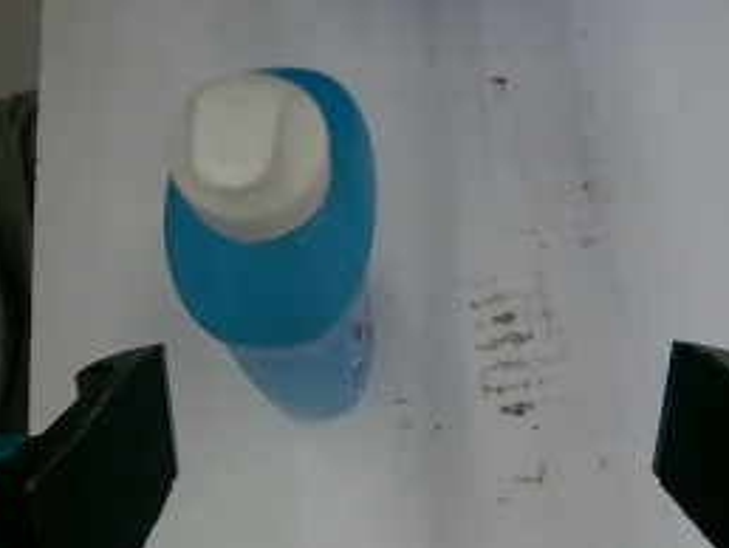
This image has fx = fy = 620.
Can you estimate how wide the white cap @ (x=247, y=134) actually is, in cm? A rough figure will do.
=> 3 cm
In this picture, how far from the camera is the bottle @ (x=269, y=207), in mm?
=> 119 mm
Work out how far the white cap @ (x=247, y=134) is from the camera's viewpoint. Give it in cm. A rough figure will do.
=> 11 cm
